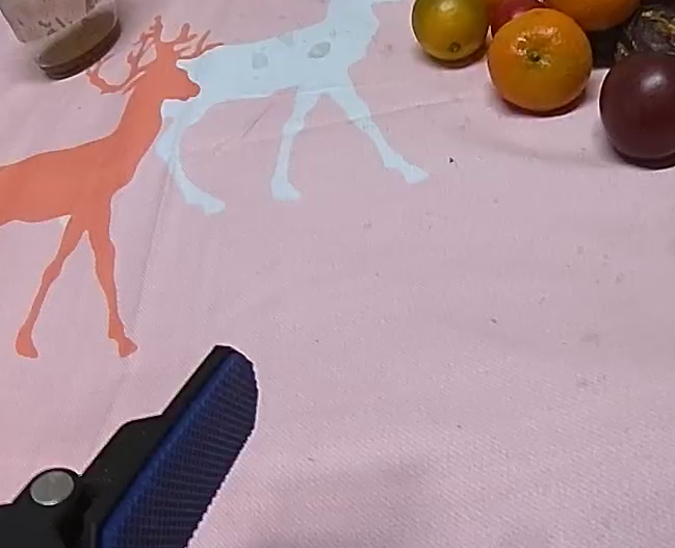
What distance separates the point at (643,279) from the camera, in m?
0.186 m.

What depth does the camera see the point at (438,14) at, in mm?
269 mm.

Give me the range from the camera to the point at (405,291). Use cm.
21.2 cm.

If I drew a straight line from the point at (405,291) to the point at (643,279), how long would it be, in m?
0.078 m.

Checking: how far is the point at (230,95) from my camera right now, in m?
0.314 m.

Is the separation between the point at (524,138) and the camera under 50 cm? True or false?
True.

